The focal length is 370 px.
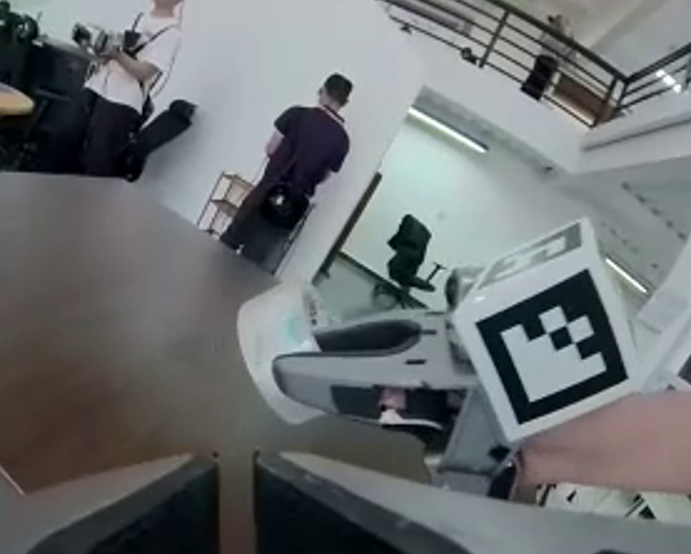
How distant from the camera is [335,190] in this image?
294.7 cm

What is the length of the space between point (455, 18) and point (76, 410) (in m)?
5.213

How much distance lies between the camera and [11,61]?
5.436ft

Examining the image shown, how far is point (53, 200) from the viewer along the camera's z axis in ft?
1.975

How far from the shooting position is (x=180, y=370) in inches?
17.42

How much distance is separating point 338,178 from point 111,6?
2.783m

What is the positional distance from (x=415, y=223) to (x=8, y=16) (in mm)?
5070

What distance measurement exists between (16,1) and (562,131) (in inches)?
309.66

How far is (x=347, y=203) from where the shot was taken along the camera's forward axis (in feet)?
9.747

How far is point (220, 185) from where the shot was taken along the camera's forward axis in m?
2.686

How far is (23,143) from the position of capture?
1859mm

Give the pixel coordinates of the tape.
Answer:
[270,355]

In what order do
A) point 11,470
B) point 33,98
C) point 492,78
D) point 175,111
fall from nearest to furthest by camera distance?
point 11,470, point 33,98, point 175,111, point 492,78

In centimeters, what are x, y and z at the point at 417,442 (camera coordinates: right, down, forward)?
(13.8, 29.2, 66.5)

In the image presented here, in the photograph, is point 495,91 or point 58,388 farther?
point 495,91

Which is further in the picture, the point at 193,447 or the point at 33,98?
the point at 33,98

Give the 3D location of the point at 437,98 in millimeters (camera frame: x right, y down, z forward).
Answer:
(1176, -2101, 4420)

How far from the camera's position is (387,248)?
5.577 metres
